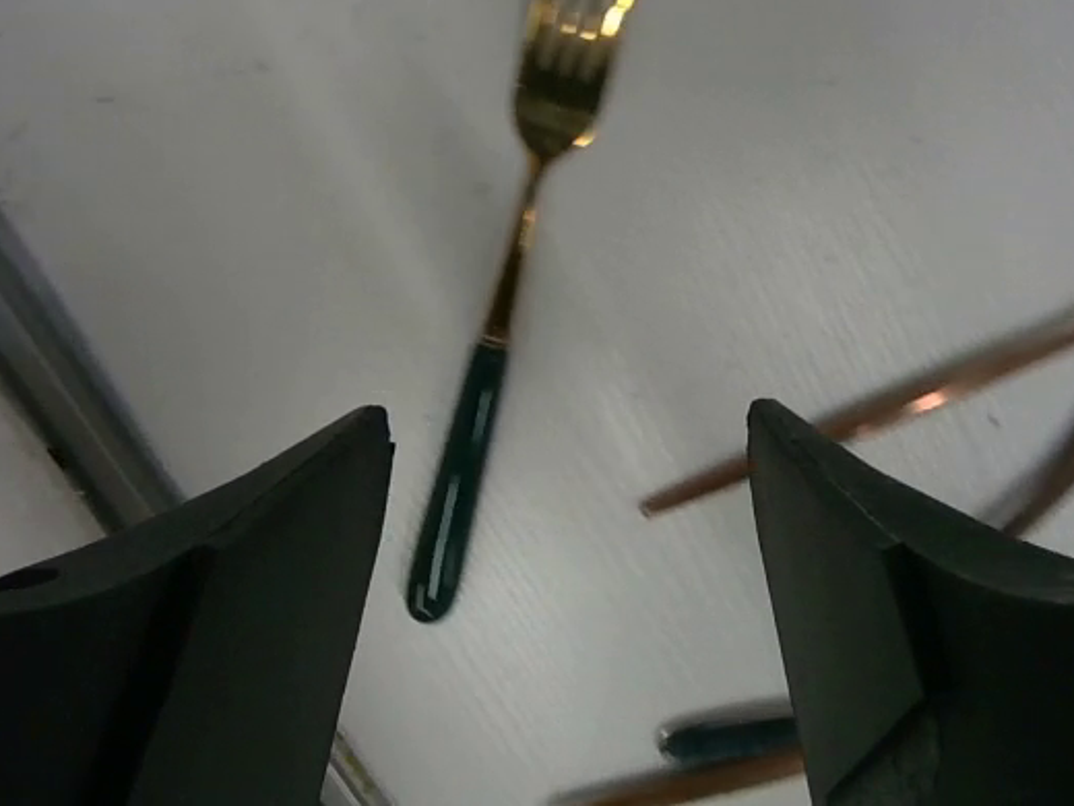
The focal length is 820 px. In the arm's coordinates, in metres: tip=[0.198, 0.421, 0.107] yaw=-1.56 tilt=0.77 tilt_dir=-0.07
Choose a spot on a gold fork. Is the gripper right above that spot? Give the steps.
Gold fork: pixel (581, 5)
Spot straight below the gripper: (558, 353)
Offset right in the image: about 0.008 m
Offset up in the image: about 0.093 m
Image right, in the arm's axes = (cos(yaw), sin(yaw)) = (cos(-1.56), sin(-1.56)) = (0.011, -1.000)
Image up, in the arm's axes = (-sin(yaw), cos(yaw)) = (1.000, 0.011)
Move = offset right * image right + offset up * image up = 0.008 * (0.011, -1.000) + 0.093 * (1.000, 0.011) = (0.093, -0.007) m
Goal = tip + move = (0.198, 0.421) + (0.093, -0.007) = (0.291, 0.414) m
Distance to move = sqrt(0.093^2 + (-0.007)^2) = 0.093 m
Lined up (within 0.02 m)? 0.093 >= 0.02, so no
